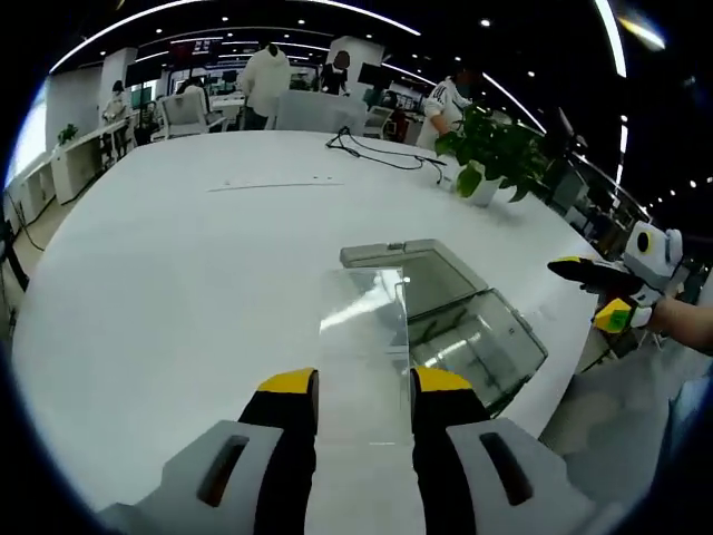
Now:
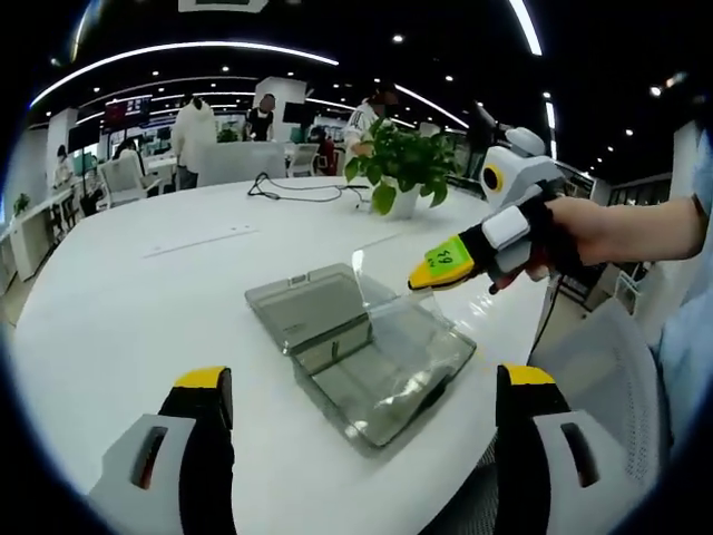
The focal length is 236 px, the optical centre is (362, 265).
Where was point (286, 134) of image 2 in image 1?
[360, 93]
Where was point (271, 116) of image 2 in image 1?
[345, 73]
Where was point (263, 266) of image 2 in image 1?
[348, 224]
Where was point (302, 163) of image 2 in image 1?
[373, 125]
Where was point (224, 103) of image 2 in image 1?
[296, 54]
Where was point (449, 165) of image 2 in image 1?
[535, 166]
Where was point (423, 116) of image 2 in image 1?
[498, 104]
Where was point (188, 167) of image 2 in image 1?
[256, 110]
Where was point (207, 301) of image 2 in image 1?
[286, 250]
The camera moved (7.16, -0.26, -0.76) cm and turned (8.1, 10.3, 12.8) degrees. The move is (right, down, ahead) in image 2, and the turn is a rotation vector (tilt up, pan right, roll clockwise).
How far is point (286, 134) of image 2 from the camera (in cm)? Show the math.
Same point in image 1: (360, 93)
Lens distortion: too large to triangulate
Depth by eye ≈ 343.0 cm
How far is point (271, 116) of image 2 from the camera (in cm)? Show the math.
Same point in image 1: (345, 73)
Lens distortion: too large to triangulate
Depth by eye ≈ 311.0 cm
